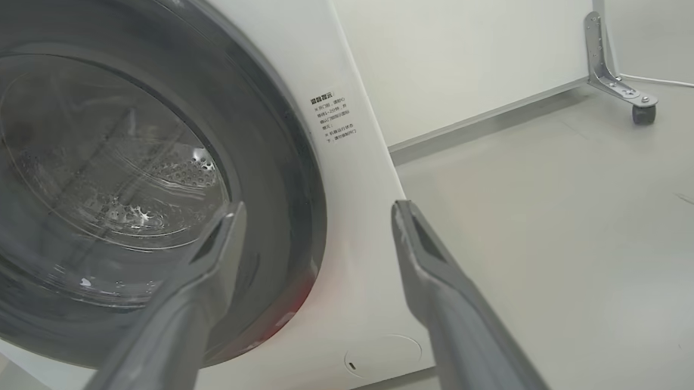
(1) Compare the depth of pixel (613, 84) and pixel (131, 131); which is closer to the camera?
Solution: pixel (131, 131)
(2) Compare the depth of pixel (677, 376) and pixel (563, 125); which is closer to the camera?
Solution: pixel (677, 376)
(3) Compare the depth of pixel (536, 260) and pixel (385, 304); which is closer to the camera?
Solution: pixel (385, 304)
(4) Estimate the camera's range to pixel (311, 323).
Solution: 51 cm
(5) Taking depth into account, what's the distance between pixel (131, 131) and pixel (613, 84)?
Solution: 115 cm
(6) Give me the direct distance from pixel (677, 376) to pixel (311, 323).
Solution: 49 cm
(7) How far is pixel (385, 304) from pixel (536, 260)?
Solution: 39 cm
